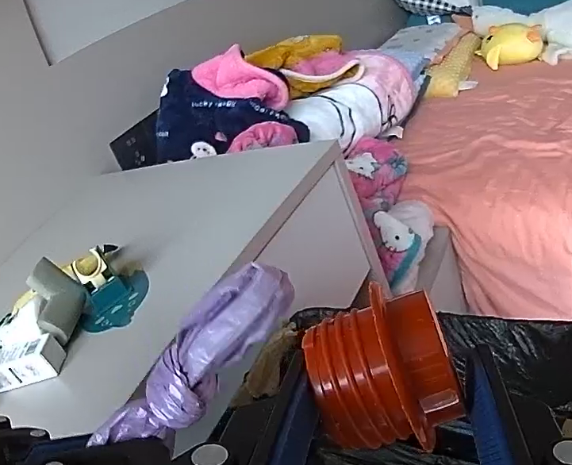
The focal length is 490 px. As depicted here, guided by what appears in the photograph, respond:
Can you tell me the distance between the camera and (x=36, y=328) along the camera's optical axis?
1.274 feet

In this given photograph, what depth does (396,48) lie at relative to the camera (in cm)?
150.9

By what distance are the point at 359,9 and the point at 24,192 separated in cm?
130.8

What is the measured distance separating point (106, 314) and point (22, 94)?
491mm

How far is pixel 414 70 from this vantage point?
1.268 metres

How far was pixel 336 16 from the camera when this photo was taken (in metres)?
1.462

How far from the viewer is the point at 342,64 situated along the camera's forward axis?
39.59 inches

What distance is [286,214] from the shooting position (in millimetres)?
464

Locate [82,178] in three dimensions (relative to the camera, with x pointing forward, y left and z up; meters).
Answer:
(0.803, 0.363, 0.092)

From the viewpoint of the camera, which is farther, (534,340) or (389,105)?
(389,105)

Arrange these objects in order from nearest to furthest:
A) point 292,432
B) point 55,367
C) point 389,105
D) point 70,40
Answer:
point 292,432
point 55,367
point 70,40
point 389,105

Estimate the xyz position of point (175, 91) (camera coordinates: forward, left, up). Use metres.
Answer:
(0.830, 0.203, 0.246)

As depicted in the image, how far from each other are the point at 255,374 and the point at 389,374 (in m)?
0.331

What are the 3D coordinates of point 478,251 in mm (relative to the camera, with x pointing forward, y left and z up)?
(846, -352, -36)

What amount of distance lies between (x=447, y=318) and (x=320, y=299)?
17.1 cm

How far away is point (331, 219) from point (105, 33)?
60.4 cm

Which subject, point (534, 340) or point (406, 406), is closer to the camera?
point (406, 406)

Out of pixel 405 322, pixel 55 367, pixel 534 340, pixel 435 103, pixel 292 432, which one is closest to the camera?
pixel 292 432

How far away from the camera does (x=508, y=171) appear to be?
866 millimetres

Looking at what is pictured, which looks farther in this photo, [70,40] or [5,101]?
[70,40]

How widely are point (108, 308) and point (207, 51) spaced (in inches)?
30.03

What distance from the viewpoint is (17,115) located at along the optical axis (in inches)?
27.29

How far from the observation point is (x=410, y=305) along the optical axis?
11.7cm
